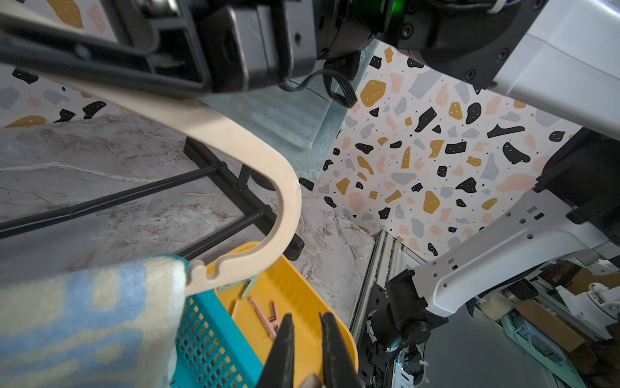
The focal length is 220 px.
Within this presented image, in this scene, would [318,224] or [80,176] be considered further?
[318,224]

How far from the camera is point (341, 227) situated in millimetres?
619

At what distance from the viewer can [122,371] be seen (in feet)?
0.36

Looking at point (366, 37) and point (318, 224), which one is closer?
point (366, 37)

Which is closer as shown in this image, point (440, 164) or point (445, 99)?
point (445, 99)

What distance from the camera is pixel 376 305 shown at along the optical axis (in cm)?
47.1

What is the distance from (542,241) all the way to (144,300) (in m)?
0.36

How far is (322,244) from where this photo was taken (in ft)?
1.76

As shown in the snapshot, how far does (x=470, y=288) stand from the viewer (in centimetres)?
29.6

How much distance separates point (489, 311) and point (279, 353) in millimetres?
808

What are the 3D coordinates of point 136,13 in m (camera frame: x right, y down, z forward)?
(-0.050, -0.052, 0.064)

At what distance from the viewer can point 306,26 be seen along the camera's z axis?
6.8 cm

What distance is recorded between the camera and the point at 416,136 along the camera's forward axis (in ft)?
1.88

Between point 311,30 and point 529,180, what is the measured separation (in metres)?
0.69

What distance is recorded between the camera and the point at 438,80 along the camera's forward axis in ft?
1.68

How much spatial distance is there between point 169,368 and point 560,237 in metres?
0.37

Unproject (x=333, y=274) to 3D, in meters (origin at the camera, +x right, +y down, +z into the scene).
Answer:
(0.061, 0.154, 0.489)
